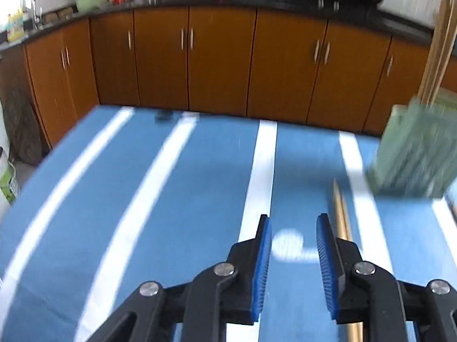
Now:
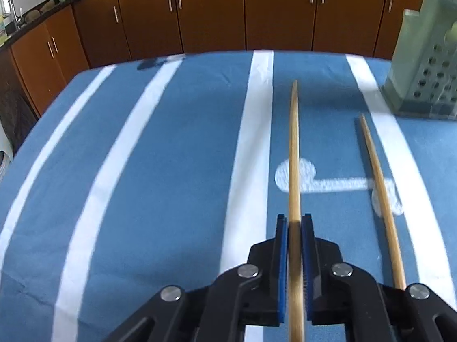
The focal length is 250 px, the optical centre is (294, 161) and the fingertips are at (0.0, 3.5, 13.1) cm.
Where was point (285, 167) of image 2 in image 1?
[280, 237]
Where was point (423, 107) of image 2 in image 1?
[398, 192]
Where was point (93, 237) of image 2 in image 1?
[119, 275]
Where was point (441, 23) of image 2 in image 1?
[419, 127]
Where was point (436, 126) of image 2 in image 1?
[408, 206]
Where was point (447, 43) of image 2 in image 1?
[424, 142]
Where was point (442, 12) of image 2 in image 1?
[422, 119]
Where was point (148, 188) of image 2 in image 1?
[168, 241]
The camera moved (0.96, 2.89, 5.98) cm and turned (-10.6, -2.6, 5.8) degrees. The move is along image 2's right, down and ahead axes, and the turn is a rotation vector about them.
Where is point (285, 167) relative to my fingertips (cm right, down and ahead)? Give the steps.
In image 1: (280, 237)
Lens distortion: too large to triangulate
Depth ≈ 20.4 cm
Right of the camera = (x - centre x) · depth / focal length = (285 - 294) · 20.4 / 250 = -0.7 cm
Down from the camera = (y - centre y) · depth / focal length = (167 - 161) · 20.4 / 250 = 0.5 cm
From the fingertips = (right, down, depth) - fingertips = (-0.7, 0.5, 20.4) - (0.0, 3.5, 13.1) = (-0.7, -3.0, 7.3) cm
If I closed now, would that point be between the fingertips? no
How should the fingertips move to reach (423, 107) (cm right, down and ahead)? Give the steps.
In image 1: (398, 192)
Lens distortion: too large to triangulate
Depth ≈ 25.5 cm
Right of the camera ≈ 14.8 cm
Down from the camera ≈ -6.3 cm
From the fingertips = (right, down, depth) - fingertips = (14.8, -6.3, 25.5) - (0.0, 3.5, 13.1) = (14.8, -9.8, 12.4) cm
If I closed now, would that point be between the fingertips? no
